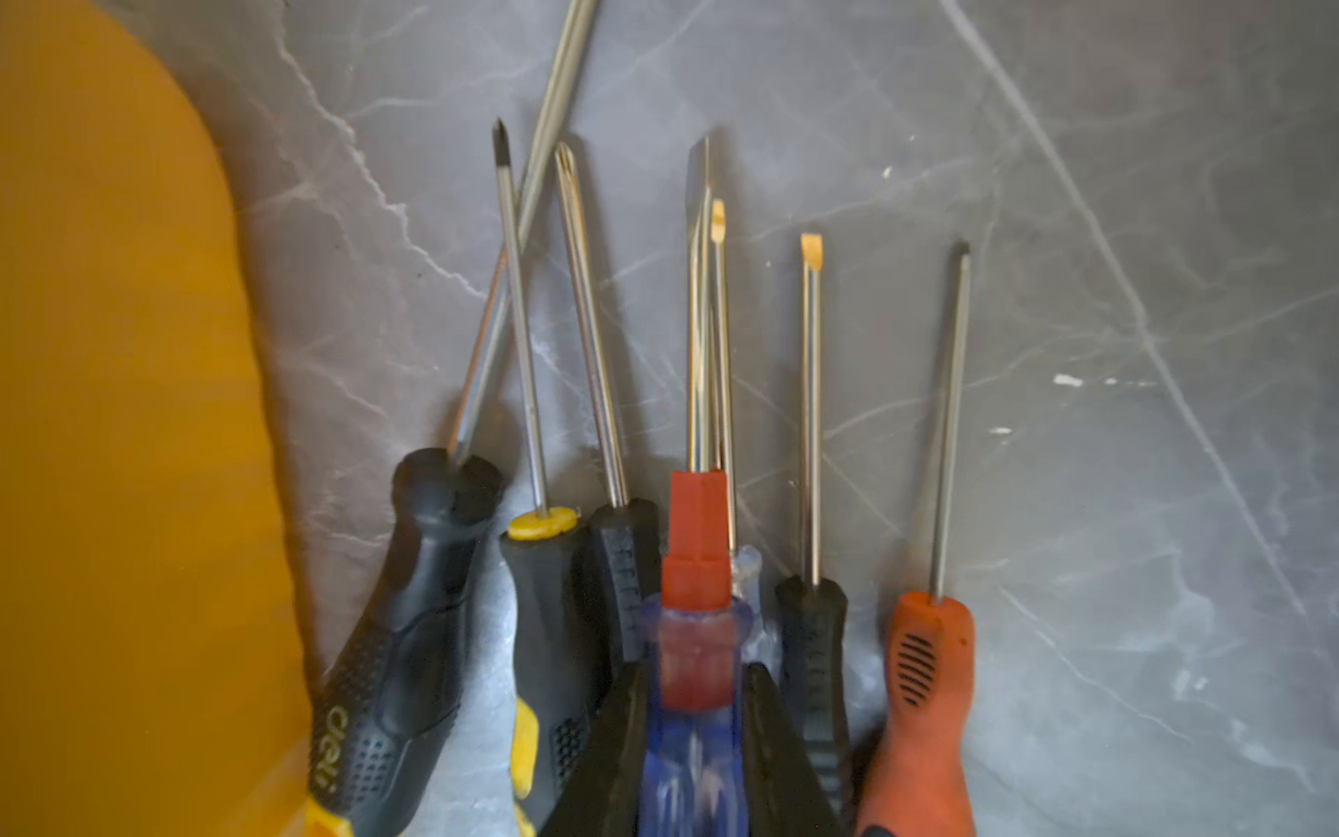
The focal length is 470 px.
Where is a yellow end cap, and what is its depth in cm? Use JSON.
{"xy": [532, 527], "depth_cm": 9.7}
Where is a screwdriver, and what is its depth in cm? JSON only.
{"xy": [913, 803], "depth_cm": 10.1}
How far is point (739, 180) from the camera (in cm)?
10.0
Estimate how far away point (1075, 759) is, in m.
0.118
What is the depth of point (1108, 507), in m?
0.109
